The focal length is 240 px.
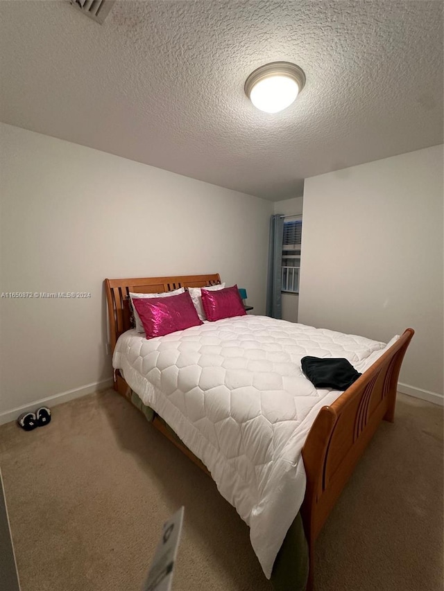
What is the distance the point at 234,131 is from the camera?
2.08 meters

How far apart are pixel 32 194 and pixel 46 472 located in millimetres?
2160

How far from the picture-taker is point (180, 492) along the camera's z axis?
4.87ft

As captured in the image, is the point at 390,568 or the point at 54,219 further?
the point at 54,219

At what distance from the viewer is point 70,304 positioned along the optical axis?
2.36 meters

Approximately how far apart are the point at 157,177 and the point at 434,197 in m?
2.91

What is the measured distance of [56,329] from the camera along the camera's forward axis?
7.54ft

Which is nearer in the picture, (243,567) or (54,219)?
(243,567)

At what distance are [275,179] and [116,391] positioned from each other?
129 inches

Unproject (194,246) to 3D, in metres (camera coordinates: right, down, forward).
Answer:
(-0.38, -0.68, 3.31)

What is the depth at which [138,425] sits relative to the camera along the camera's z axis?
2.07 meters

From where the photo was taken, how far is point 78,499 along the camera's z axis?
1.44m

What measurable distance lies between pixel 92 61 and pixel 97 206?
4.14ft

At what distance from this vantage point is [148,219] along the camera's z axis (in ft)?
9.23

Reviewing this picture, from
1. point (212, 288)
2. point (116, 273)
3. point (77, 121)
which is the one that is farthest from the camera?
point (212, 288)

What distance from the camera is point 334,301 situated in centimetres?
309

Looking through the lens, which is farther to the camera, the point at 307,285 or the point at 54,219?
the point at 307,285

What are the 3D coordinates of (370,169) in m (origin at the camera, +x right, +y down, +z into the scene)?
(1.66, -1.40, 2.67)

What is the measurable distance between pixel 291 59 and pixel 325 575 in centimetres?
264

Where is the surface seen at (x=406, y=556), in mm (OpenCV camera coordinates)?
(915, 1294, 1186)

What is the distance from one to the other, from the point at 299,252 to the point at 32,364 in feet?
12.8

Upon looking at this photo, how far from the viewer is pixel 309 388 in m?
1.38

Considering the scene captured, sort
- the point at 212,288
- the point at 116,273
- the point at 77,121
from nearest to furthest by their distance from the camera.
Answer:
the point at 77,121
the point at 116,273
the point at 212,288
